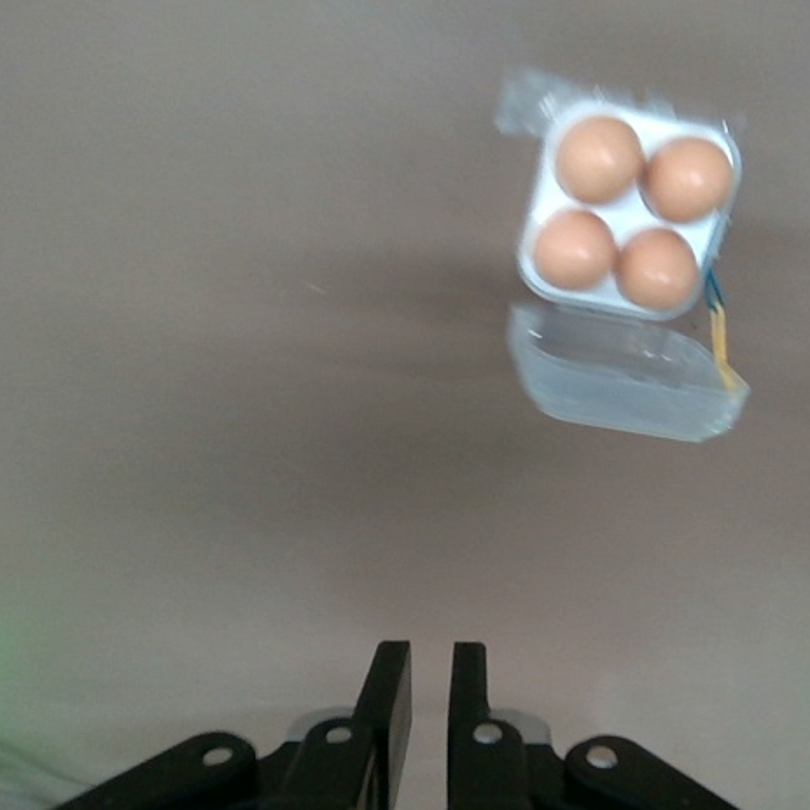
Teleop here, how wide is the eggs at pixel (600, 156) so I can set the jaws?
roughly 4.1 centimetres
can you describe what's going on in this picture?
an open plastic container holding four brown eggs sits on a plain greyish-brown surface, towards the upper right. a black two-fingered gripper reaches in from the bottom edge, and it isn't holding anything.
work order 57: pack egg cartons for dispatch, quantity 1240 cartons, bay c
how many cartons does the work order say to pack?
it says to pack 1240 cartons.
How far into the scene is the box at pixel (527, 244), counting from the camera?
roughly 37.0 centimetres
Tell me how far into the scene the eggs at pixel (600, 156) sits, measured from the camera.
roughly 32.0 centimetres
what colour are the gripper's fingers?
the gripper's fingers are black.
